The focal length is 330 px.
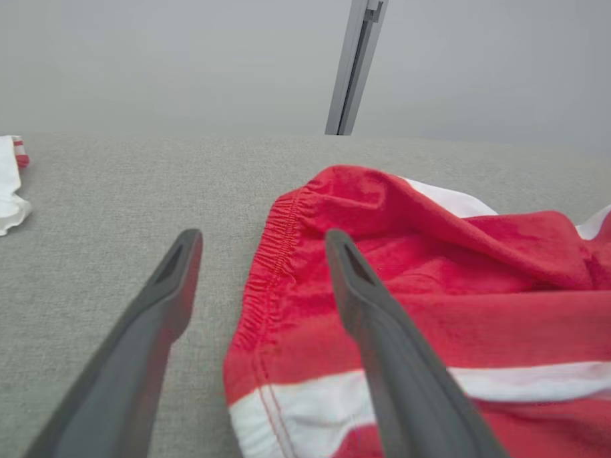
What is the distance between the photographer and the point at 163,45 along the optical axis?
54.9 cm

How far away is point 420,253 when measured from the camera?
0.218 metres

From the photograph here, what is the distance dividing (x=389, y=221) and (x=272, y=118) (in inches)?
20.82

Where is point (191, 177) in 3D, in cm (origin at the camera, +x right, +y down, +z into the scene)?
(-10.2, -4.6, 28.6)

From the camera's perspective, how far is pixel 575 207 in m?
0.348

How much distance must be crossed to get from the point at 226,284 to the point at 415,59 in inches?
25.89

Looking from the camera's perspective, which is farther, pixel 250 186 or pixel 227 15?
pixel 227 15

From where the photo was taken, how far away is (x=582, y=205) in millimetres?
354

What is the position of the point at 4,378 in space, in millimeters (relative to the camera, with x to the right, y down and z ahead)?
(-142, 71, 139)

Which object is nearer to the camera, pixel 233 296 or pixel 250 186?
pixel 233 296

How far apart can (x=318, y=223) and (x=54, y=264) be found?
168 mm

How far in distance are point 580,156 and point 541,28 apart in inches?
14.25

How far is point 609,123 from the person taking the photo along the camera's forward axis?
2.850 feet

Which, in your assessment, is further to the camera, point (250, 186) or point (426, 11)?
point (426, 11)

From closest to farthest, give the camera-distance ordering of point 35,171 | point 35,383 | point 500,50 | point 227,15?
point 35,383 < point 35,171 < point 227,15 < point 500,50

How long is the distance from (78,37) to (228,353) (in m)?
0.633

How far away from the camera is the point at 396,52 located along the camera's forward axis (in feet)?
2.129

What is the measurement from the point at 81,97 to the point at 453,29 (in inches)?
28.71

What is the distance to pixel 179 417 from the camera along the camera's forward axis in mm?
144

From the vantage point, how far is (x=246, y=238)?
23.2 cm

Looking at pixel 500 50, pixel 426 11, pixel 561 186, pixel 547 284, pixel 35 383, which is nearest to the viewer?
pixel 35 383

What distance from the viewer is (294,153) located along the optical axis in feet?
1.171

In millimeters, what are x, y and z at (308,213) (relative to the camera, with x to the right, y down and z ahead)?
(2, -10, 209)
